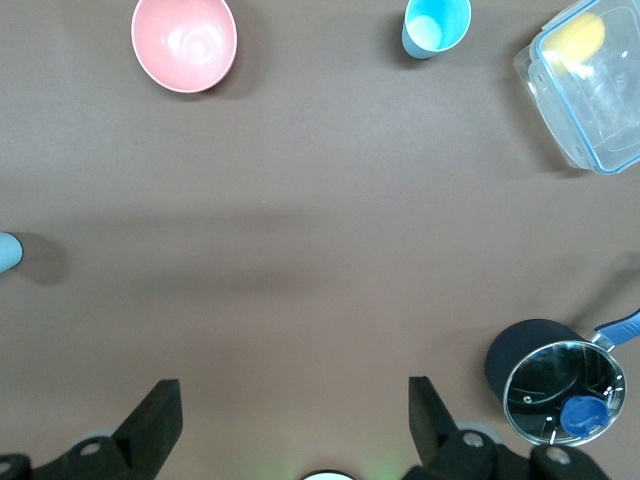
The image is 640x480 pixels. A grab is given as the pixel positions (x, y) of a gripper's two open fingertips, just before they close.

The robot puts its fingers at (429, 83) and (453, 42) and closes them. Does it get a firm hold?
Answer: No

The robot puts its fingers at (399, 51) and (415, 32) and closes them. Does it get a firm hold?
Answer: Yes

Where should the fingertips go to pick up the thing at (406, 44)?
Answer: [[404, 59], [422, 32]]

